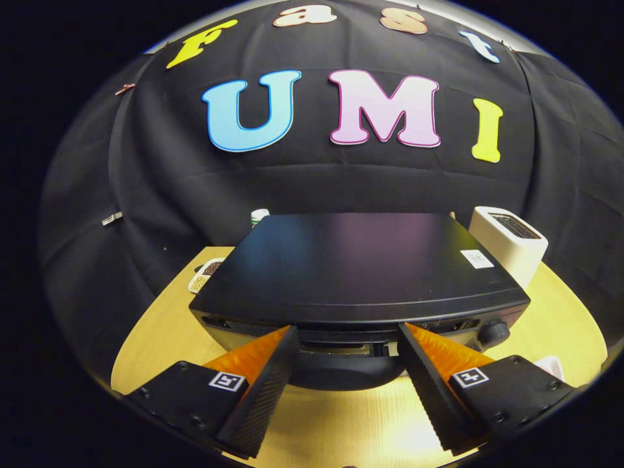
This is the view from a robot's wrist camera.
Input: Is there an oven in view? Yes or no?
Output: yes
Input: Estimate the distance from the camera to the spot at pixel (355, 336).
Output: around 13.7 cm
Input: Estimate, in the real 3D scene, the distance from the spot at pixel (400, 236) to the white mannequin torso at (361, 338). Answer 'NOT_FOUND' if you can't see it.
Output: NOT_FOUND
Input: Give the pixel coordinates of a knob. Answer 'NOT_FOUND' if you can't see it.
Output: (494, 331)
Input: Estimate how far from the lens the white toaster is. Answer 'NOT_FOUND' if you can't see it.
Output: around 27.4 cm
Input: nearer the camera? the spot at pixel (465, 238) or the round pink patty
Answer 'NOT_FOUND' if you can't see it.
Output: NOT_FOUND
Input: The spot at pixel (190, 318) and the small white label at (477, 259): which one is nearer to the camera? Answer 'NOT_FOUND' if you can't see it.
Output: the small white label at (477, 259)
